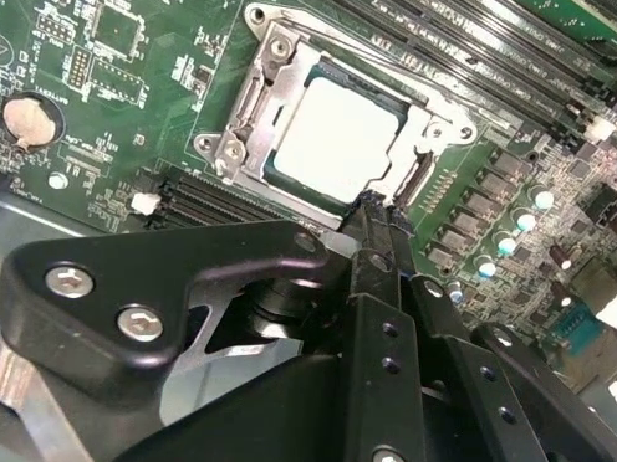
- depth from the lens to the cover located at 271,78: 0.19 meters.
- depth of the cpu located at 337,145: 0.20 meters.
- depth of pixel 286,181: 0.22 meters.
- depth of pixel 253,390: 0.07 meters.
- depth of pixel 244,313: 0.11 meters.
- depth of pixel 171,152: 0.22 meters.
